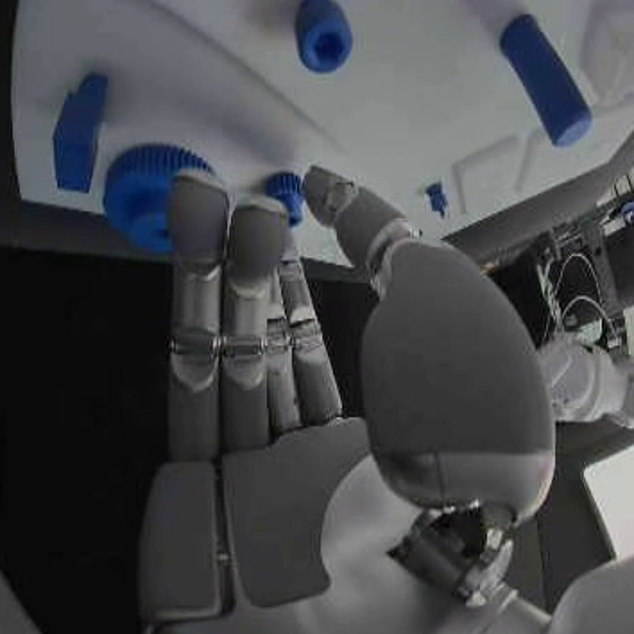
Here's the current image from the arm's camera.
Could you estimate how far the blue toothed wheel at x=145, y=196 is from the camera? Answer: Roughly 8.9 cm.
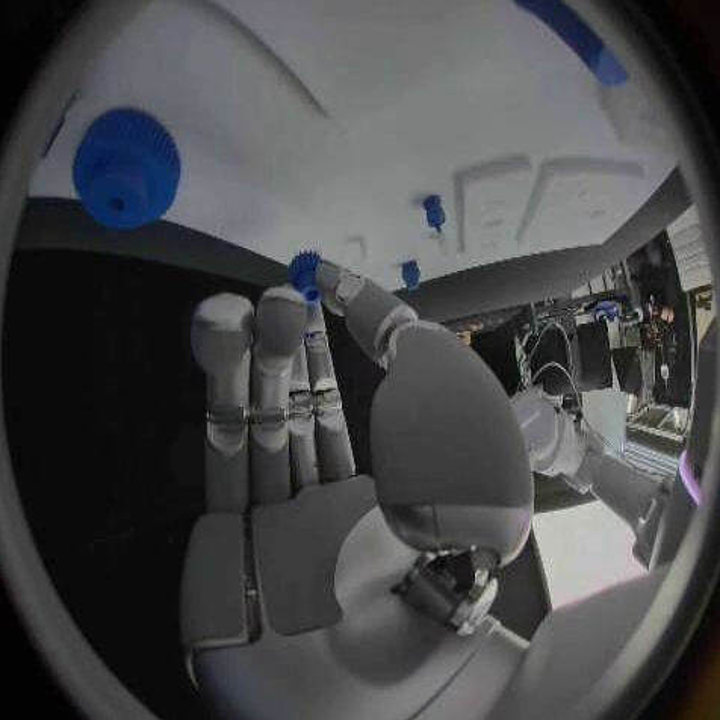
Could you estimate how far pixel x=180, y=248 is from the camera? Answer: Roughly 12.1 cm.
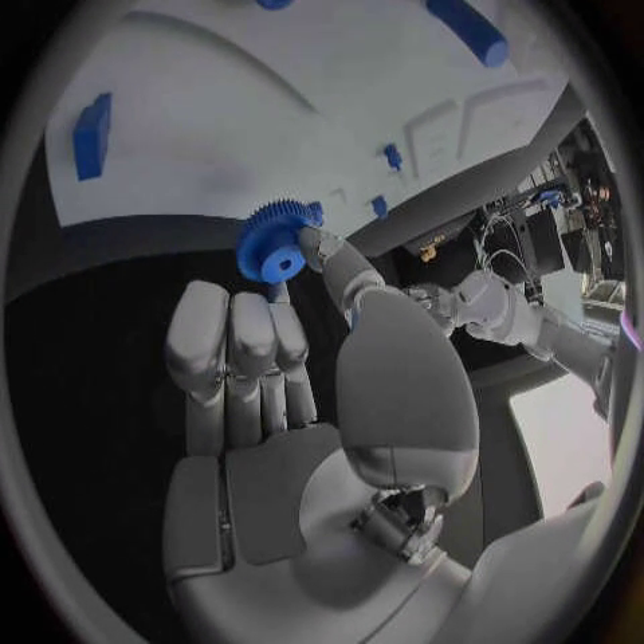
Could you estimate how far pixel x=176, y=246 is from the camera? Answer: Roughly 15.3 cm.
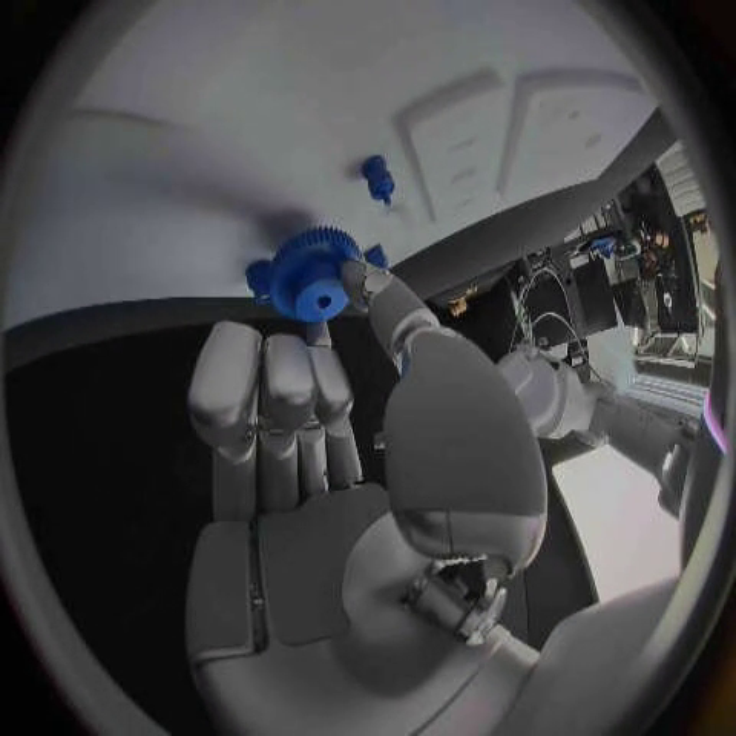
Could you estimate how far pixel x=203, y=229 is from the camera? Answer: Roughly 7.9 cm.
